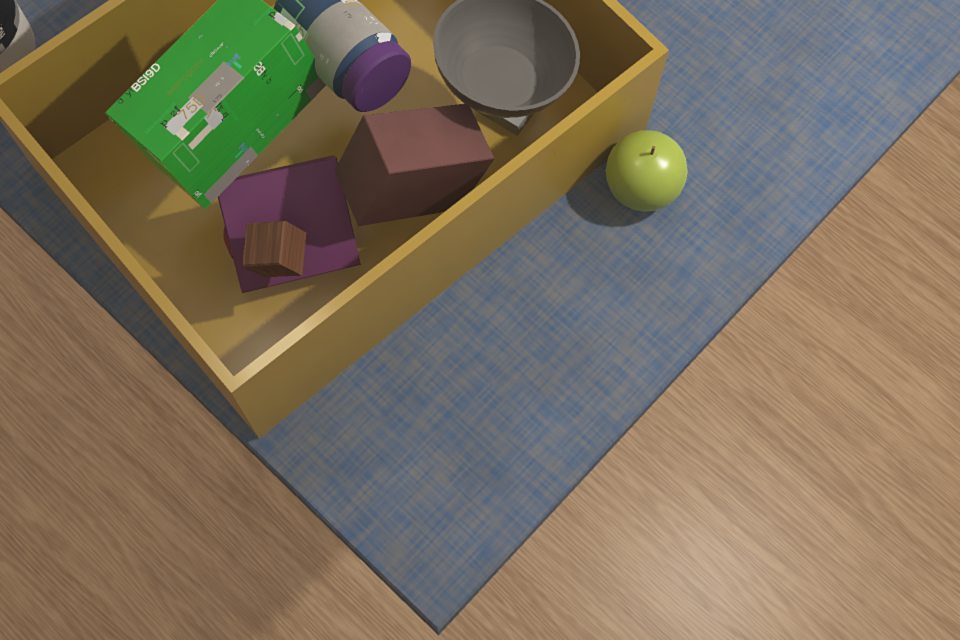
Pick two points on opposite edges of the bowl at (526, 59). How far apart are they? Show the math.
Actual size ≈ 10.7 cm
Opposite edges: (435, 59), (579, 59)
Size in the image = 579 − 435 = 144 px
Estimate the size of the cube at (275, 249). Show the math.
Actual size ≈ 4.3 cm
Opposite edges: (244, 249), (304, 249)
Size in the image = 304 − 244 = 60 px
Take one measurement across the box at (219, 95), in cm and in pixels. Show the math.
Actual size ≈ 13.5 cm
Opposite edges: (153, 163), (292, 23)
Size in the image = √((292 − 153)² + (163 − 23)²) = 197 px
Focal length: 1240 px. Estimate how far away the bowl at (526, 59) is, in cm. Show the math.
Depth = focal length × actual size ÷ size in the image = 1240 × 10.7 ÷ 144 = 92.1 cm
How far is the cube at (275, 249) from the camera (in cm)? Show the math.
Depth = focal length × actual size ÷ size in the image = 1240 × 4.3 ÷ 60 = 88.9 cm
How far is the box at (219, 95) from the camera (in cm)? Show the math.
Depth = focal length × actual size ÷ size in the image = 1240 × 13.5 ÷ 197 = 85.0 cm
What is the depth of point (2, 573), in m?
1.80
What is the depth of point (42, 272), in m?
1.97
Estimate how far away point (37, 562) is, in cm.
181.1
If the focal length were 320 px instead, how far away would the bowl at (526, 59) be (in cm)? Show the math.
Depth = focal length × actual size ÷ size in the image = 320 × 10.7 ÷ 144 = 23.8 cm
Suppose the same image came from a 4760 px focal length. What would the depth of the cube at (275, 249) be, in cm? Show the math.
Depth = focal length × actual size ÷ size in the image = 4760 × 4.3 ÷ 60 = 341.1 cm
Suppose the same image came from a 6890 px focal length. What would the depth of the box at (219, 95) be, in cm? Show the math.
Depth = focal length × actual size ÷ size in the image = 6890 × 13.5 ÷ 197 = 472.2 cm
